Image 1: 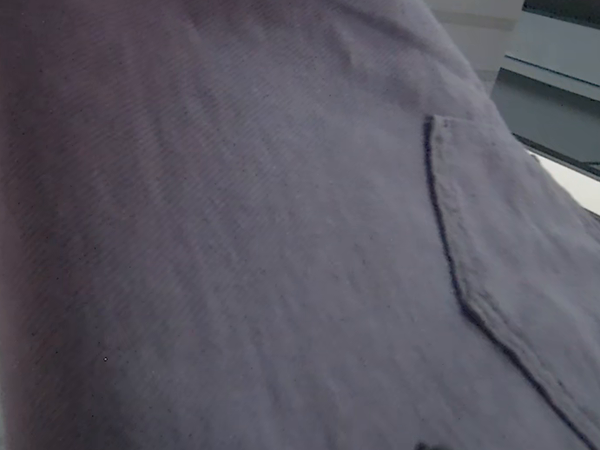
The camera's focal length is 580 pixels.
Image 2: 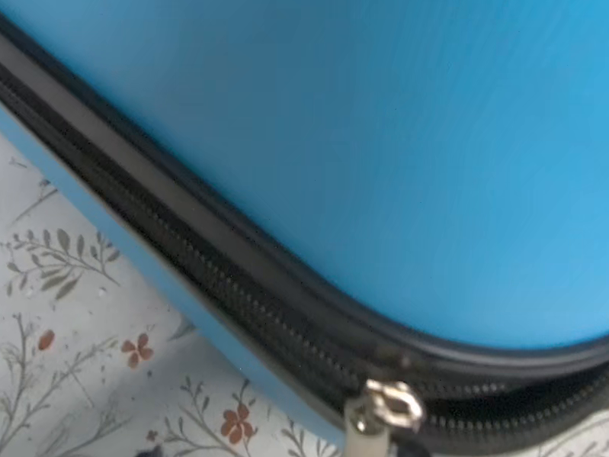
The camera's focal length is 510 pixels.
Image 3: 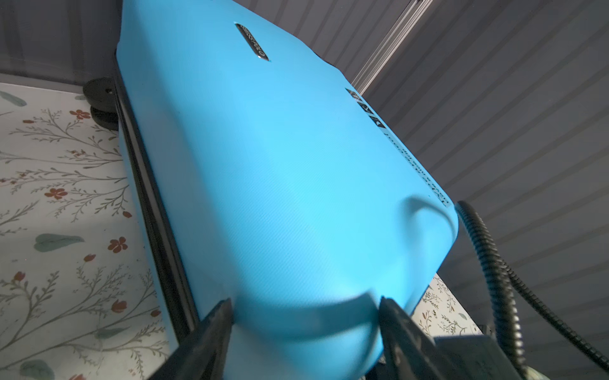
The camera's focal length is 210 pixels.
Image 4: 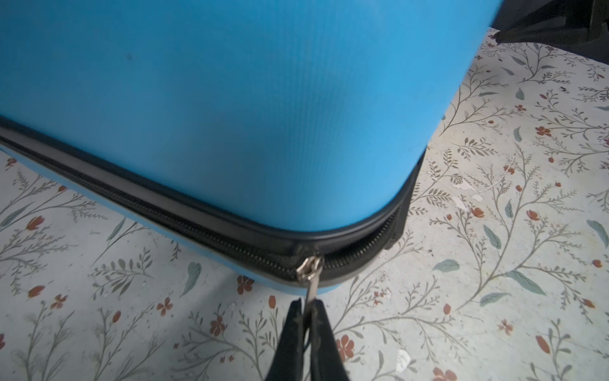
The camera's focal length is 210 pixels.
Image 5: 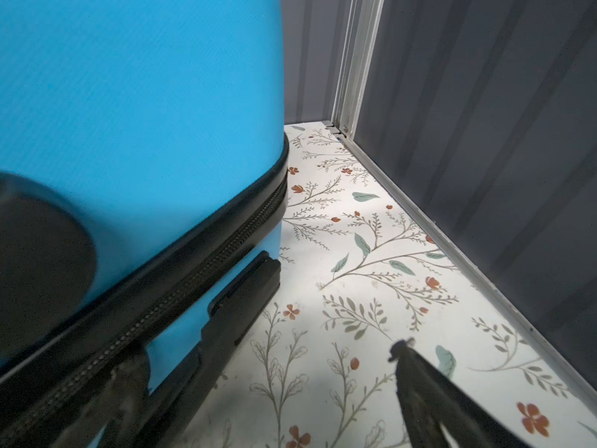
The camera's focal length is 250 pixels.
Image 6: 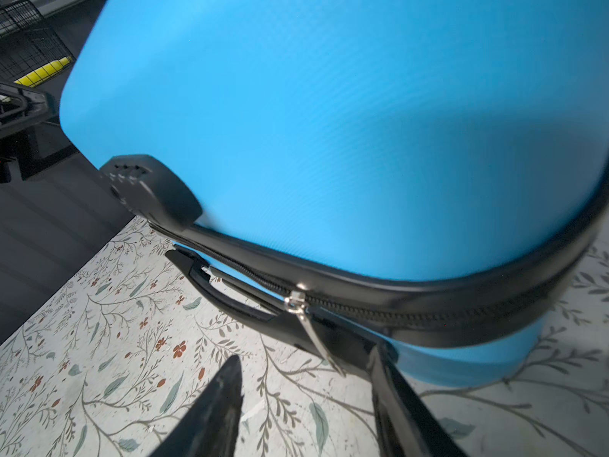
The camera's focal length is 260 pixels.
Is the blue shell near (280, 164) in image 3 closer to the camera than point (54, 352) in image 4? yes
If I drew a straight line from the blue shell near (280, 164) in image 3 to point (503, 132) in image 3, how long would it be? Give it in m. about 0.629 m
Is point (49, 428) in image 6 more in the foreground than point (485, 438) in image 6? no
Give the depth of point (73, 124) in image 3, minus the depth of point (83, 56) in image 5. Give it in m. 0.222 m
